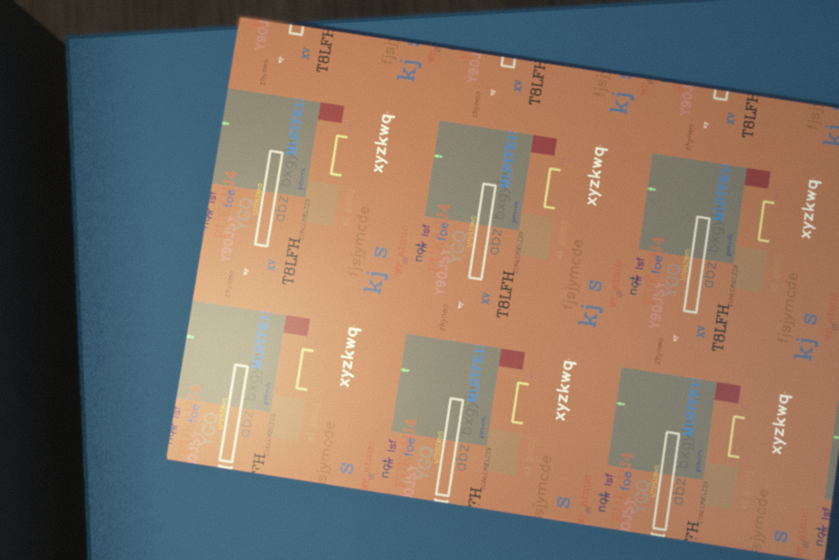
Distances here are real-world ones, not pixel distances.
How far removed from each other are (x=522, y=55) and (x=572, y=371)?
0.11m

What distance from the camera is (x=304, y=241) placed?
0.38 m

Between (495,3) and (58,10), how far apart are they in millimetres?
438

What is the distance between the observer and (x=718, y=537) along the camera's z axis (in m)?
0.38

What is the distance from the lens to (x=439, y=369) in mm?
378

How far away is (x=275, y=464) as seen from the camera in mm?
376

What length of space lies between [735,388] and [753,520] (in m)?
0.04

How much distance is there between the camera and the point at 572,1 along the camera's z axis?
1.15 m

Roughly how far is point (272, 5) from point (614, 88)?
0.82m

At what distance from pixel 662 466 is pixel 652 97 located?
12.3cm

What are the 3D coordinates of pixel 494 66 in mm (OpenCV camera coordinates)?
(25, -72, 383)

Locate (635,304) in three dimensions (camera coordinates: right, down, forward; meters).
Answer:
(0.072, 0.008, 0.379)

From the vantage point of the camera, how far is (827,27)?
1.303ft

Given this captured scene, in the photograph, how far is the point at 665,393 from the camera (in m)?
0.38

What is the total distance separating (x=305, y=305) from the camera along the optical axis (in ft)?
1.24

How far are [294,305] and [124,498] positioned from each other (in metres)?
0.09

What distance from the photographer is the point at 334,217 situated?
0.38m

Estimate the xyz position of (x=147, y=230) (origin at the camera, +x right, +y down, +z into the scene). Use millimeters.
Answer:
(-94, -17, 393)
